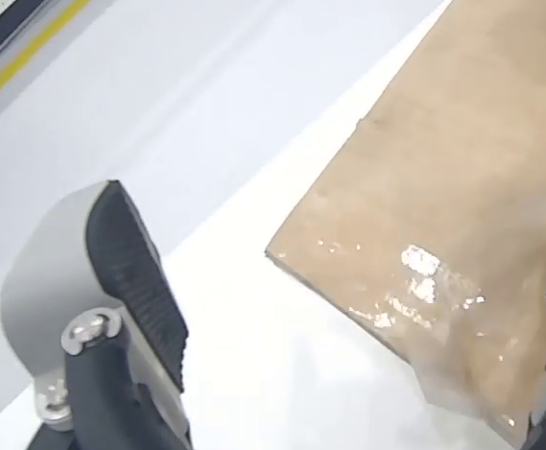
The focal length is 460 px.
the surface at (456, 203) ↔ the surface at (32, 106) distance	74.9 in.
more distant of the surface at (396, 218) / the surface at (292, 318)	The surface at (292, 318).
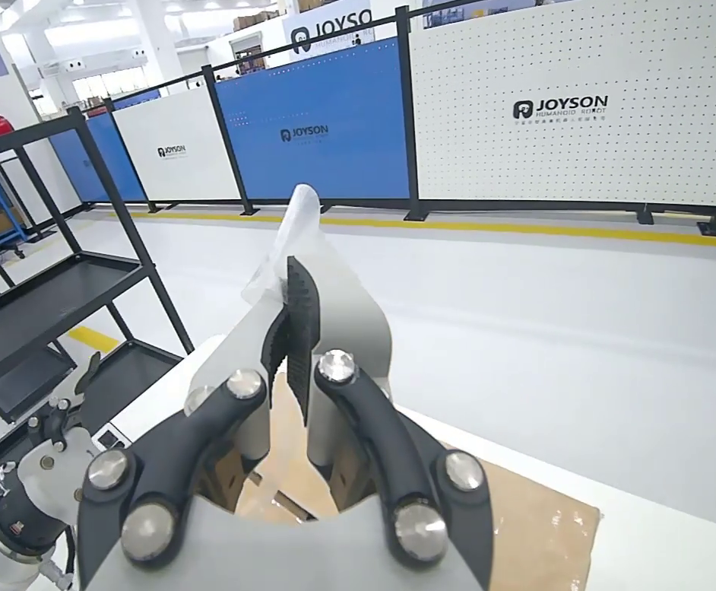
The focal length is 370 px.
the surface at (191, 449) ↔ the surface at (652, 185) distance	95.8 in.
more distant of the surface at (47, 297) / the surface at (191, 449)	The surface at (47, 297).
